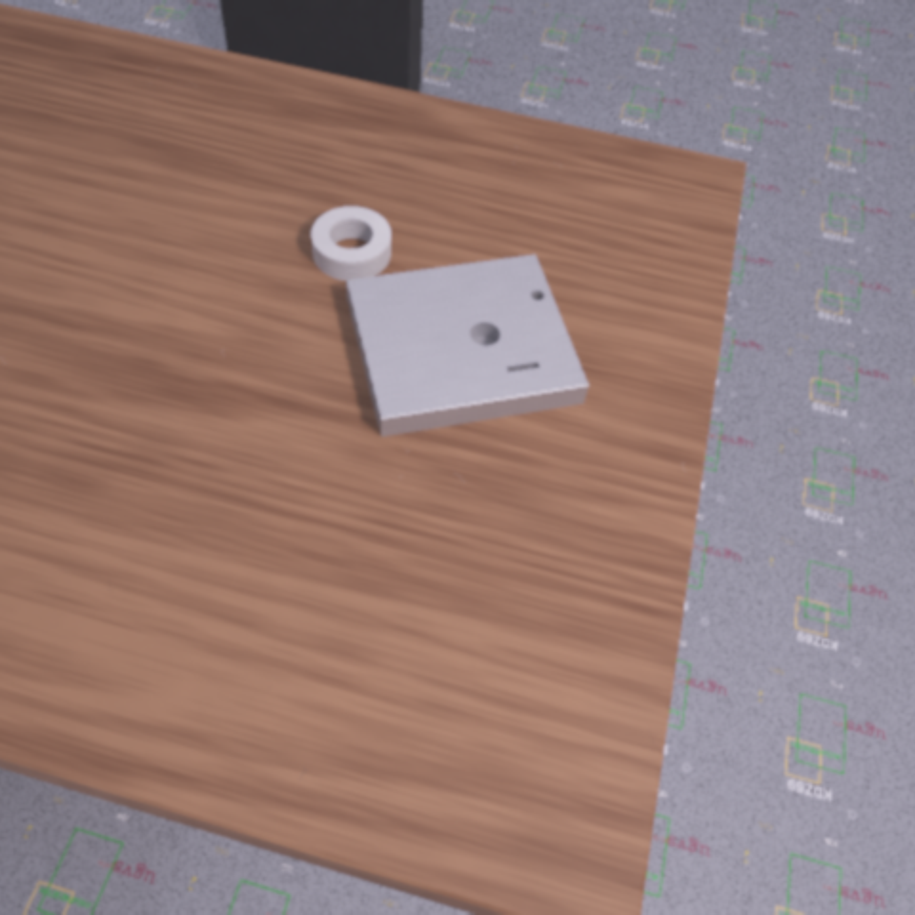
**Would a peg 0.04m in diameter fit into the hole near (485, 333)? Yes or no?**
No

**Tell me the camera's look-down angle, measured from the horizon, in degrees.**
56

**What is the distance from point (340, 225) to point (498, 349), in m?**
0.16

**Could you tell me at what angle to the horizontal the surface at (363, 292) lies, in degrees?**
1

